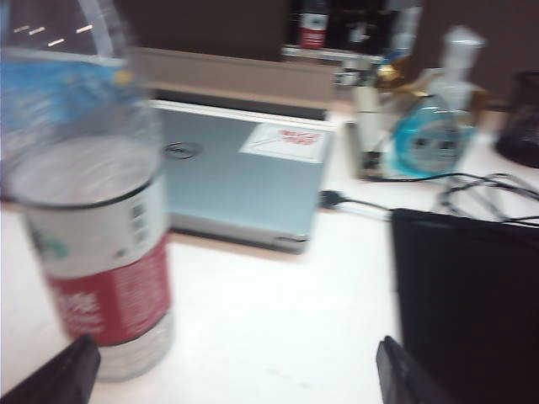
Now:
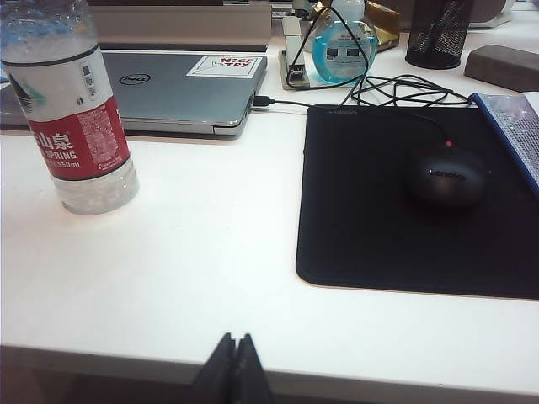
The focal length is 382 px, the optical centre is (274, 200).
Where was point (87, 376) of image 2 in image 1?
out of view
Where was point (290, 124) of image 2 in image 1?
[367, 233]
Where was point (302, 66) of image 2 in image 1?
[381, 153]
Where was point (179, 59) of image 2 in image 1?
[234, 126]
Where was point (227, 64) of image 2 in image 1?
[290, 139]
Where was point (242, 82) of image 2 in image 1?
[308, 171]
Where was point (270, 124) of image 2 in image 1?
[342, 230]
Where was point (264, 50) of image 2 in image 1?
[326, 116]
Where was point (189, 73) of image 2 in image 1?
[244, 148]
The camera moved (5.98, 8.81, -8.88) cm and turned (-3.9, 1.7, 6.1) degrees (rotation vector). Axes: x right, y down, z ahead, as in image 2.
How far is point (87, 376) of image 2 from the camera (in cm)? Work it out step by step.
In image 1: out of view, so can't triangulate
Depth: about 22.7 cm
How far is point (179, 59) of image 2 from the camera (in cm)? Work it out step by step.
In image 1: (234, 126)
Lens distortion: small
Corrected for the turn = (234, 126) rotated by (3.9, -1.7, -6.1) degrees = (213, 104)
Disparity in y = 104 - 59 = 45 px
Pixels from centre = 104 - 200 = -96 px
Depth = (focal length * move down - pixels from centre * move ahead) / disparity = (382 * 8.81 - (-96) * (-8.88)) / 45 = (3365.42 - 852.48) / 45 = 2512.94 / 45 = 55.8 cm
